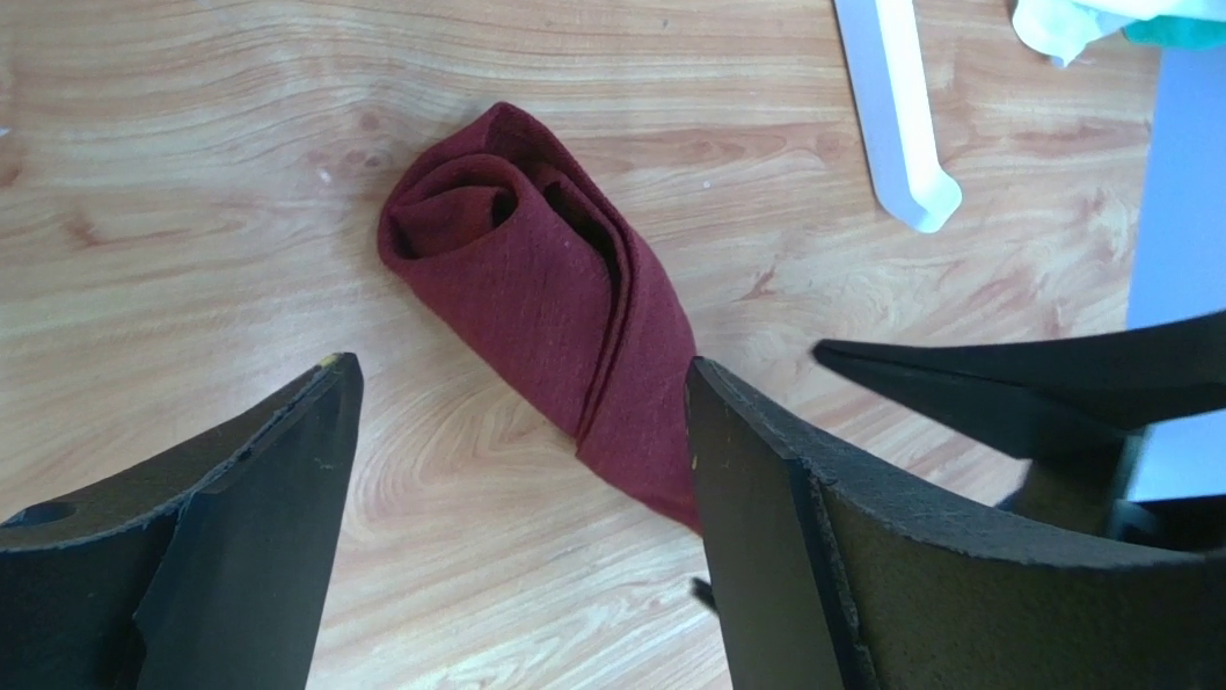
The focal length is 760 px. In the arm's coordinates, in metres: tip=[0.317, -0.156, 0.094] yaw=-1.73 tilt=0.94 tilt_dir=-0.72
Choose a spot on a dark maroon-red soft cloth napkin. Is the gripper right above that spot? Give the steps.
Dark maroon-red soft cloth napkin: pixel (508, 241)
Going straight down, the gripper lands at: (351, 313)
Error right in the image ≈ 0.032 m
Error up in the image ≈ 0.021 m
Image right, in the arm's axes = (cos(yaw), sin(yaw)) = (cos(-1.73), sin(-1.73)) = (-0.159, -0.987)
Image up, in the arm's axes = (-sin(yaw), cos(yaw)) = (0.987, -0.159)
Move = error right × image right + error up × image up = 0.032 × (-0.159, -0.987) + 0.021 × (0.987, -0.159) = (0.016, -0.035) m
New position = tip + move = (0.317, -0.156) + (0.016, -0.035) = (0.333, -0.191) m
Distance to move = √(0.016² + (-0.035)²) = 0.038 m
Lined up (within 0.02 m)? 0.038 ≥ 0.02, so no
